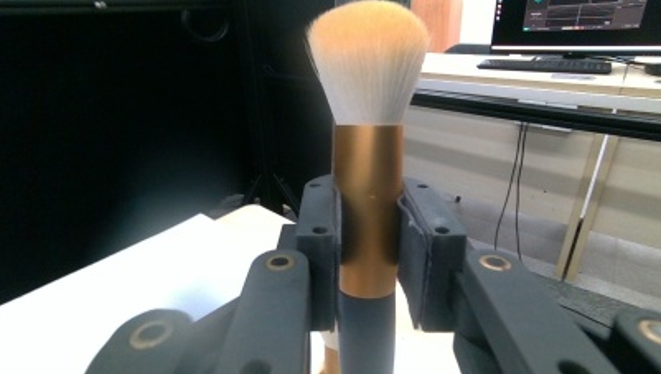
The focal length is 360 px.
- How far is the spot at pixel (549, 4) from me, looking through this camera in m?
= 1.33
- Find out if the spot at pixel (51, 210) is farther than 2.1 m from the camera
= no
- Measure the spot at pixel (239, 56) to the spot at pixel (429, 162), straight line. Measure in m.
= 0.90
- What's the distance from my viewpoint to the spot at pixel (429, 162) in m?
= 1.51
